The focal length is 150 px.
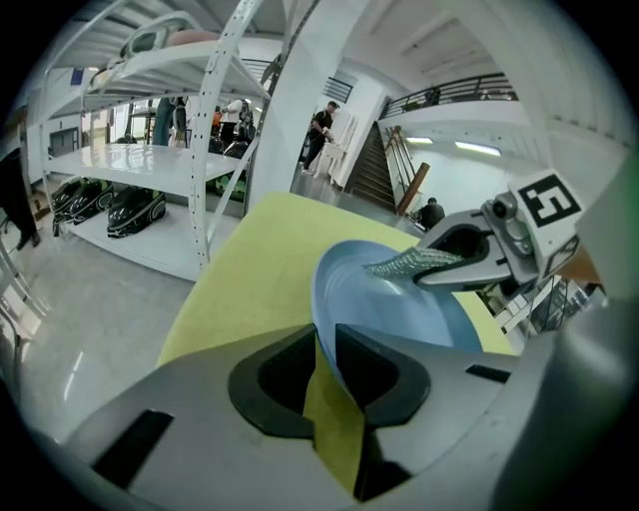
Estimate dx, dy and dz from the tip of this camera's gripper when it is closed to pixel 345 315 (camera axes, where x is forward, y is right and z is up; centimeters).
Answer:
(3.2, 1.3, -0.8)

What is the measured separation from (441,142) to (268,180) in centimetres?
512.6

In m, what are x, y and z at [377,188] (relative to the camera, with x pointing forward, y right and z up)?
(3.137, 1.205, 1.485)

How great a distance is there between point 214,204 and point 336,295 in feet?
3.963

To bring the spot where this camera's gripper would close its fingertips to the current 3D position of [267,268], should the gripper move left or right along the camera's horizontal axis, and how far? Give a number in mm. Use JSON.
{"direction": "left", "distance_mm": 76}

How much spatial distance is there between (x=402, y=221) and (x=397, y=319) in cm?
320.6

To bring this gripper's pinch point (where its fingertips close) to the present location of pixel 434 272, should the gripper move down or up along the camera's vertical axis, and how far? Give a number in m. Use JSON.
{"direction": "up", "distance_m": 0.033}

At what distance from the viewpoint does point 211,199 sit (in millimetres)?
917

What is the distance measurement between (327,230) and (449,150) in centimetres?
502.5

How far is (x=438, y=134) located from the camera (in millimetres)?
2804

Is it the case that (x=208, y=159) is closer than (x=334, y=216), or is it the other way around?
(x=334, y=216)

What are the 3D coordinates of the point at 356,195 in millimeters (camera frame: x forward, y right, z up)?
(2843, 645, 1168)

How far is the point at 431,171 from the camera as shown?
11.212 ft

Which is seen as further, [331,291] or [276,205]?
[276,205]

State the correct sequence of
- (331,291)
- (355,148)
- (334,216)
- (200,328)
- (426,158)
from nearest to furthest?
(200,328)
(331,291)
(334,216)
(355,148)
(426,158)

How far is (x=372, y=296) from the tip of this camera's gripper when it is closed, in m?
0.076

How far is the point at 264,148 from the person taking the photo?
0.681 meters

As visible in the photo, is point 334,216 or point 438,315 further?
point 334,216

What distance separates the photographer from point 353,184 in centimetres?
273.6

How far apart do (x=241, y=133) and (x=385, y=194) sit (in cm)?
313.8

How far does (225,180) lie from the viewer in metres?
0.876

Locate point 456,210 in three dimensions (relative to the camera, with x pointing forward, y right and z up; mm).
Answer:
(2758, 3061, 1016)

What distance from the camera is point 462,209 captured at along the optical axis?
2619 millimetres

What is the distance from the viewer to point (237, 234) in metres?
0.194

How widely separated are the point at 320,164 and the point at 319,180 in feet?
1.498

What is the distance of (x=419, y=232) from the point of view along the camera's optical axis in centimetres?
279.9

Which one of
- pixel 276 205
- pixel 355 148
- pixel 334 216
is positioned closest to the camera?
pixel 276 205
